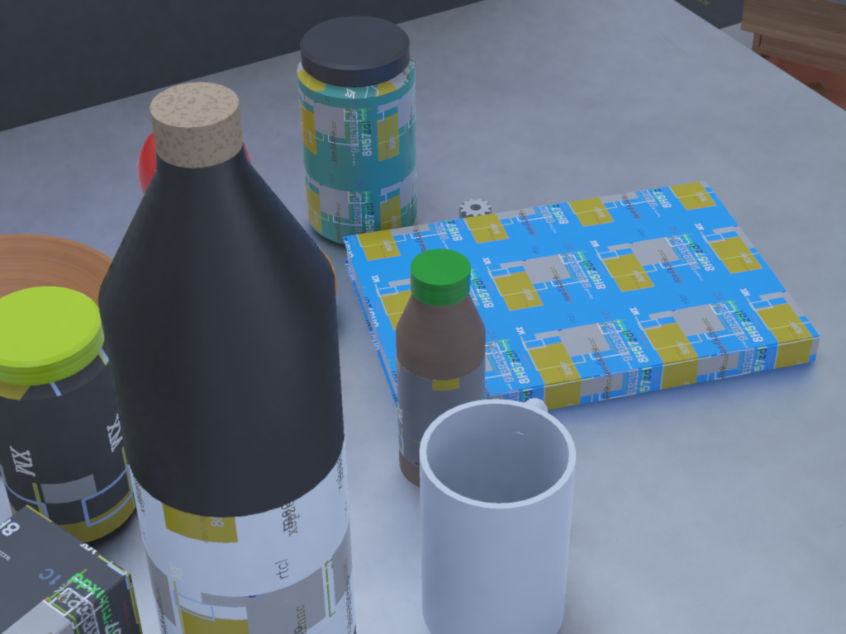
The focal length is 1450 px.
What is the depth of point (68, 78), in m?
1.208
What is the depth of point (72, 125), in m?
1.079
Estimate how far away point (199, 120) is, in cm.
48.4
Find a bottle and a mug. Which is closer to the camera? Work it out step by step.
Bottle: at (436, 350), depth ≈ 72.1 cm
Mug: at (492, 542), depth ≈ 63.9 cm
Compare the depths: 63.9 < 72.1
Answer: mug
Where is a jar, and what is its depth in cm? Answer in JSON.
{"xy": [60, 413], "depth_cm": 69.1}
